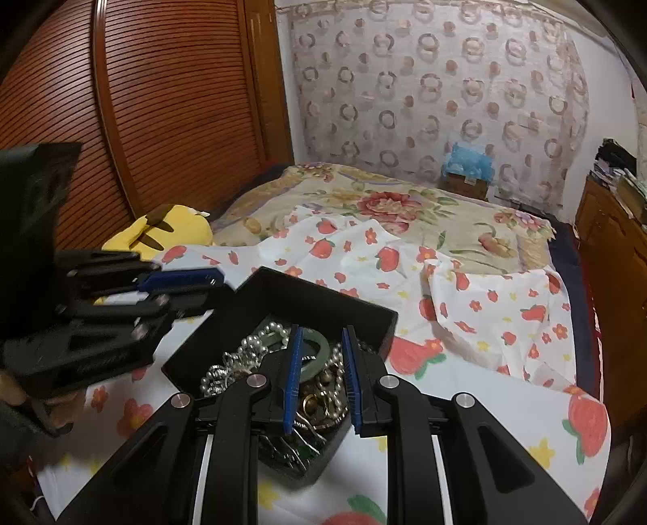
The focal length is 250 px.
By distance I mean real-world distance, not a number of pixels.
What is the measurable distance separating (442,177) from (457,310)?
146.4 centimetres

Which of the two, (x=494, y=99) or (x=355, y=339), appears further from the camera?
(x=494, y=99)

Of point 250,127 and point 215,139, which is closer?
point 215,139

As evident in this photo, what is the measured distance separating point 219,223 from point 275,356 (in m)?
0.89

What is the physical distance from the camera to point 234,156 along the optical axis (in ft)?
3.32

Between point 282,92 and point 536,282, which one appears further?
point 282,92

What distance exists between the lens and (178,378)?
0.513 ft

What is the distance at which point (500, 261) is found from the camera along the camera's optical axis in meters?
0.67

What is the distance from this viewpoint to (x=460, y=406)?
62mm

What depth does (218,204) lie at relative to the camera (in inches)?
40.22

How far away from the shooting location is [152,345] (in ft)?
0.30

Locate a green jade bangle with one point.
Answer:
[313, 353]

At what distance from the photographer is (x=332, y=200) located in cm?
105.3

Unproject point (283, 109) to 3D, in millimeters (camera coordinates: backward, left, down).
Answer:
(-1783, 331, -1397)

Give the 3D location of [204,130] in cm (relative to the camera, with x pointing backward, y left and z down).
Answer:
(-82.2, 48.6, -58.5)

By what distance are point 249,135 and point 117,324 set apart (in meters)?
1.21

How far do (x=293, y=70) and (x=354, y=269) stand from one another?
6.433 feet

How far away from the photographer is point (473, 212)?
894 millimetres
